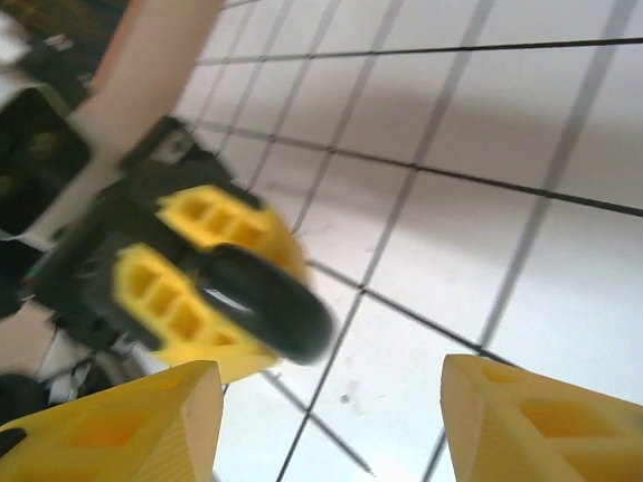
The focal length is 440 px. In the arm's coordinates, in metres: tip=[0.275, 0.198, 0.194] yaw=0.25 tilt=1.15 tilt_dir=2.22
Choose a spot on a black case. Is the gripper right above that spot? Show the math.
Black case: pixel (264, 304)
Spot straight below the gripper: (577, 432)
Gap right in the picture ≈ -0.024 m
Gap up in the picture ≈ 0.024 m
Picture right, in the arm's axes = (cos(yaw), sin(yaw)) = (cos(0.25), sin(0.25)) = (0.969, 0.247)
Picture up, in the arm's axes = (-sin(yaw), cos(yaw)) = (-0.247, 0.969)
Move = gap right * picture right + gap up * picture up = -0.024 * (0.969, 0.247) + 0.024 * (-0.247, 0.969) = (-0.029, 0.017) m
New position = tip + move = (0.275, 0.198) + (-0.029, 0.017) = (0.246, 0.215) m
Distance to move = sqrt((-0.029)^2 + 0.017^2) = 0.034 m
Lined up (within 0.02 m)? 0.034 >= 0.02, so no
